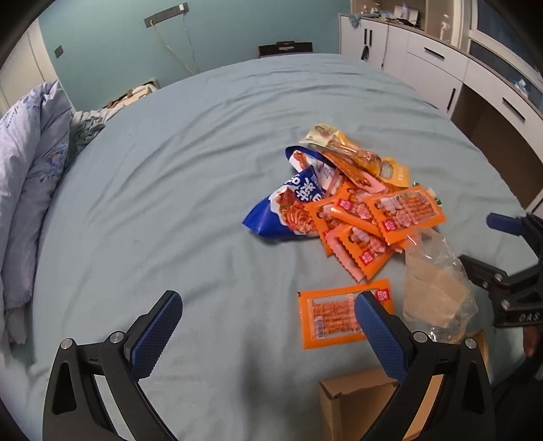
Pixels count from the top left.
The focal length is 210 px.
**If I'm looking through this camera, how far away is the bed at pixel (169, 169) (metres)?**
About 0.333 metres from the camera.

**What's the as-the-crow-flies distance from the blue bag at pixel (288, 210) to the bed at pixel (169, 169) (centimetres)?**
~24.1 centimetres

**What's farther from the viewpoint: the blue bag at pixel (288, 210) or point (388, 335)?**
The blue bag at pixel (288, 210) is further away.

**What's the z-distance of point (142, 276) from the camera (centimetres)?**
Close to 23.7 centimetres.

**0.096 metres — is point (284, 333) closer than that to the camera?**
nope

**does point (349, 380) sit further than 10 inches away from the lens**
nope

